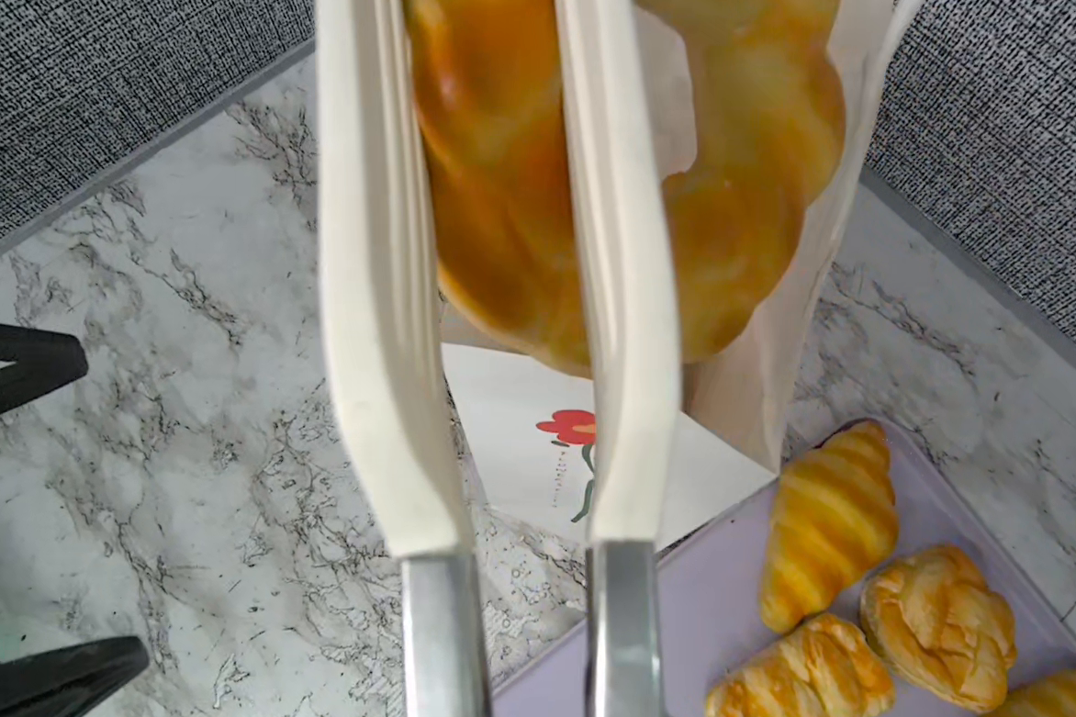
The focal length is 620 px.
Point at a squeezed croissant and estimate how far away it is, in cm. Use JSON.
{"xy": [831, 539], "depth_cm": 39.0}
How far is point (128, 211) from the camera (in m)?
0.50
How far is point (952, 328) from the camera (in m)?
0.49
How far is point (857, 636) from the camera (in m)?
0.37
